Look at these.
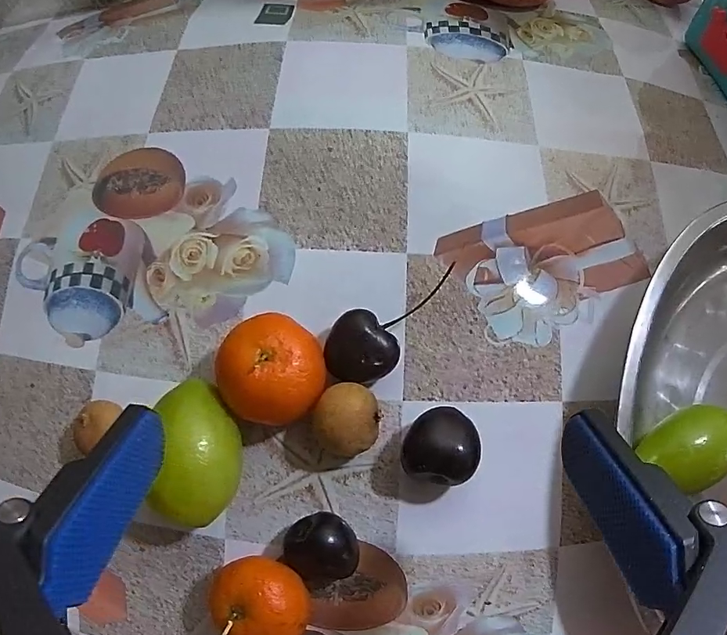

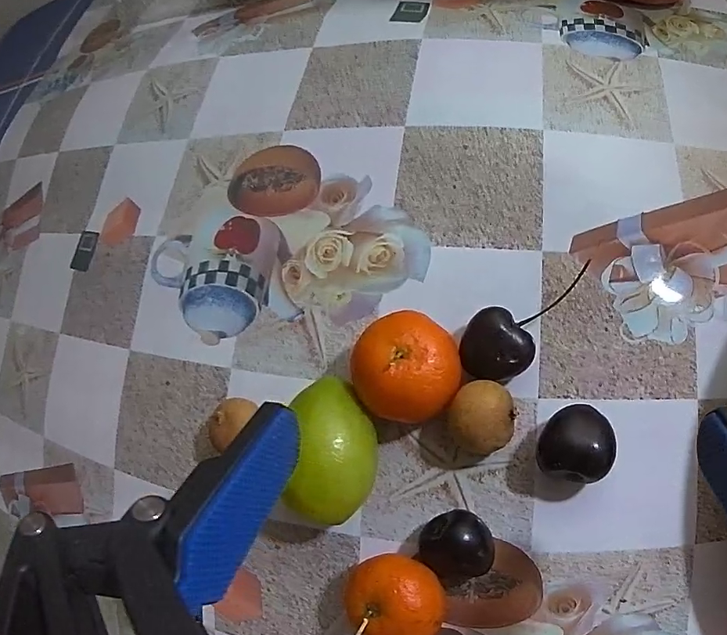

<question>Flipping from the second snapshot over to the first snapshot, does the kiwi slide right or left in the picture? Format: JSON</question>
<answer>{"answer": "left"}</answer>
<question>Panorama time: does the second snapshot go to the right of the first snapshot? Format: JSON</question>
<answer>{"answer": "no"}</answer>
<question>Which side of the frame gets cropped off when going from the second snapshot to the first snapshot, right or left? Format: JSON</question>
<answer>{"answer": "left"}</answer>
